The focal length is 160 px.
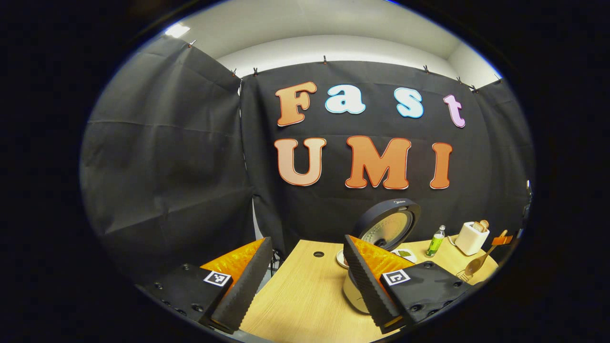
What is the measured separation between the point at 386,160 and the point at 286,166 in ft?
1.988

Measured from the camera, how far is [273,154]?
1.028m

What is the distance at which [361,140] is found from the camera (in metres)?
0.794

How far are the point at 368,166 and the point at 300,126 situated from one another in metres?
0.491

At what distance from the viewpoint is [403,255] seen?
58.0 centimetres

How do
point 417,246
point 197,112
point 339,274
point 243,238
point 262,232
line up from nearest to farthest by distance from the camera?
point 339,274 → point 197,112 → point 417,246 → point 243,238 → point 262,232

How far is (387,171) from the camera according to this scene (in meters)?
0.772

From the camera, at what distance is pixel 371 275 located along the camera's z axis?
7.1 centimetres

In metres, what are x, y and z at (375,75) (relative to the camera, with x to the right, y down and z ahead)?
(0.463, -0.743, 0.726)

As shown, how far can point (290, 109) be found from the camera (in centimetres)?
90.6

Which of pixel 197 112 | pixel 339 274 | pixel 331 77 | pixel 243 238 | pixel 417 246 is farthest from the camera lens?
pixel 243 238

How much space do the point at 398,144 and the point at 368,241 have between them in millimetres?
634

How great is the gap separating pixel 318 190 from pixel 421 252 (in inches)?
31.15

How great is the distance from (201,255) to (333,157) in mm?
945

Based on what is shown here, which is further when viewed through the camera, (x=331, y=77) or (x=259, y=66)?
(x=259, y=66)

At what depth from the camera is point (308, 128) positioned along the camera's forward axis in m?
0.889

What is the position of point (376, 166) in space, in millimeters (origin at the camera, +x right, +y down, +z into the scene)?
(398, -44, 783)

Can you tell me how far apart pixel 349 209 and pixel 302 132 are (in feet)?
1.971

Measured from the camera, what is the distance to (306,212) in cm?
97.2

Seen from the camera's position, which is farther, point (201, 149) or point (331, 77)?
point (331, 77)

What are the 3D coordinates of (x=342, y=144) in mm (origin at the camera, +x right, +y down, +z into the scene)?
(214, -189, 833)

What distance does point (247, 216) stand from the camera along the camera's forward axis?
100.7cm

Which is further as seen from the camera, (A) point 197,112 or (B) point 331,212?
(B) point 331,212
